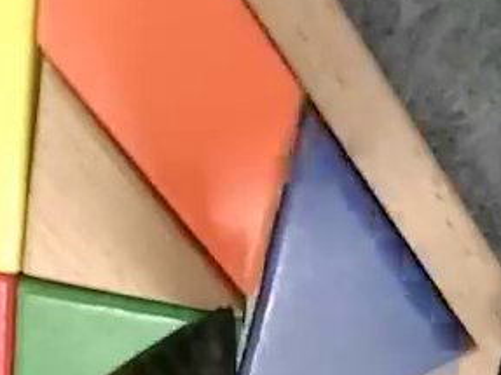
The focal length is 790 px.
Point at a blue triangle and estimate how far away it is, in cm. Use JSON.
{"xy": [351, 320], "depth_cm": 12.4}
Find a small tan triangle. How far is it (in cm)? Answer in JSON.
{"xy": [103, 232], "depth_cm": 11.5}
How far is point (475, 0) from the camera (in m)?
0.11
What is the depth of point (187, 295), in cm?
12.1
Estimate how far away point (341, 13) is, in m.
0.10
